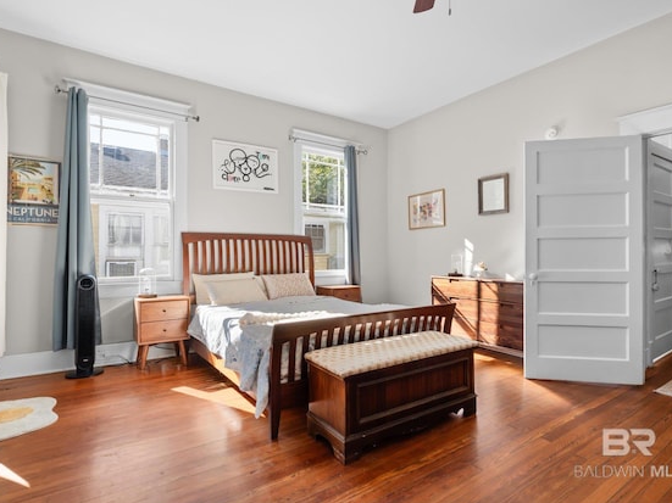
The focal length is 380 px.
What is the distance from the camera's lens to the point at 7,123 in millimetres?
3342

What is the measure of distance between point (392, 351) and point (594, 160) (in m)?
2.53

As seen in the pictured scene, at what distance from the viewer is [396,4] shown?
299 centimetres

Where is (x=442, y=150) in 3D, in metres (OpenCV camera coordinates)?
(1.43, -1.37, 5.09)

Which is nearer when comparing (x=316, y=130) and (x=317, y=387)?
(x=317, y=387)

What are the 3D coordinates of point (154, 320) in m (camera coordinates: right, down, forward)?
(-1.73, 0.66, 3.58)

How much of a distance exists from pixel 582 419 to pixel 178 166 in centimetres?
430

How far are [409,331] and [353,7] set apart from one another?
2.63 m

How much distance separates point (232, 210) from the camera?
178 inches

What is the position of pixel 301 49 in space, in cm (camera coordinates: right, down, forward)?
(-33, -197, 365)

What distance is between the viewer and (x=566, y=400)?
284 cm

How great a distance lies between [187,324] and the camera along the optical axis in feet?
12.3

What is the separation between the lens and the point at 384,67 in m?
4.01

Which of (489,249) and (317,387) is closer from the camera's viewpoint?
(317,387)

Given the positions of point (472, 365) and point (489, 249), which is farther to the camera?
point (489, 249)

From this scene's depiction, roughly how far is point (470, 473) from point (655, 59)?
367cm

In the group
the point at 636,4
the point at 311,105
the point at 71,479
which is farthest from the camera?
the point at 311,105

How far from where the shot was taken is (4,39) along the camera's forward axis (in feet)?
11.0

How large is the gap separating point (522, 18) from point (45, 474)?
453 cm

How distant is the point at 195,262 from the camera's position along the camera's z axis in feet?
13.8

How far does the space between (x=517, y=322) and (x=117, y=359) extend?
402 cm

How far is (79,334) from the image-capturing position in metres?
3.34

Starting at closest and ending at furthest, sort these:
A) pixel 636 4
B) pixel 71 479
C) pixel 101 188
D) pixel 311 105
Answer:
pixel 71 479 < pixel 636 4 < pixel 101 188 < pixel 311 105
